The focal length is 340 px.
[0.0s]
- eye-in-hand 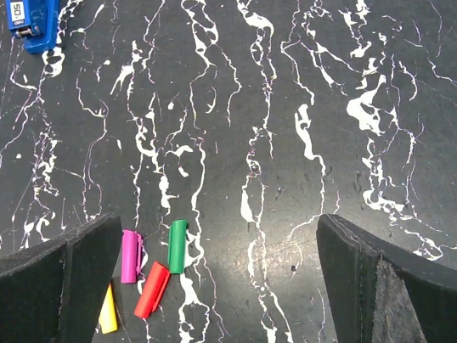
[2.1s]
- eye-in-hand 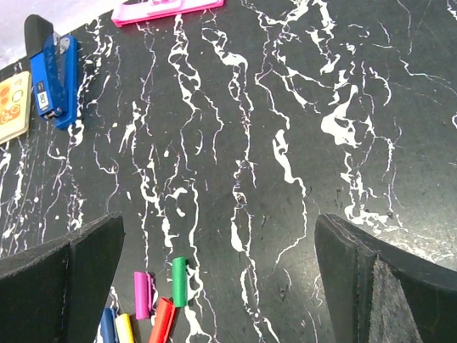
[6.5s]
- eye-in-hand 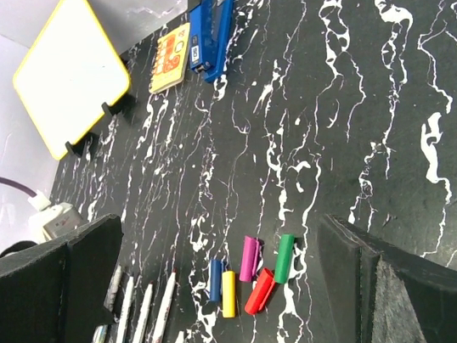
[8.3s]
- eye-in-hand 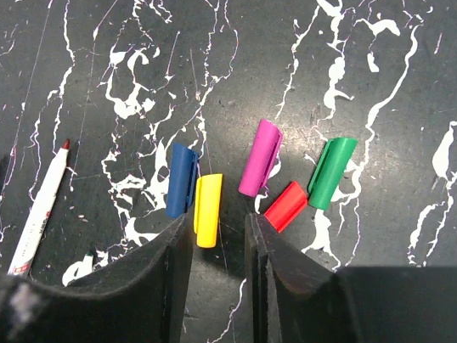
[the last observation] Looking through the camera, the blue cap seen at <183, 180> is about 18.9 cm away.
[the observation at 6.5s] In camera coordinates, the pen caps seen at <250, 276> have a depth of 30.6 cm.
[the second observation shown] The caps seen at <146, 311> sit 29.4 cm from the camera.
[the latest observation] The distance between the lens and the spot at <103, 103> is 20.2 cm.
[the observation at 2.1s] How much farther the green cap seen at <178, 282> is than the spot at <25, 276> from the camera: 20.9 cm.
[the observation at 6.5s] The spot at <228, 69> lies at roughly 43.3 cm from the camera.
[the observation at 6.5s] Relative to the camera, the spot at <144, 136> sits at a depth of 54.3 cm.
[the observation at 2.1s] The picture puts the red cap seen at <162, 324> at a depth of 28.1 cm.
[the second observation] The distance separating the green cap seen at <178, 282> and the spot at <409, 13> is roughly 31.1 cm.
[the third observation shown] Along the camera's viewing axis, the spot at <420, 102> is 24.8 cm out.
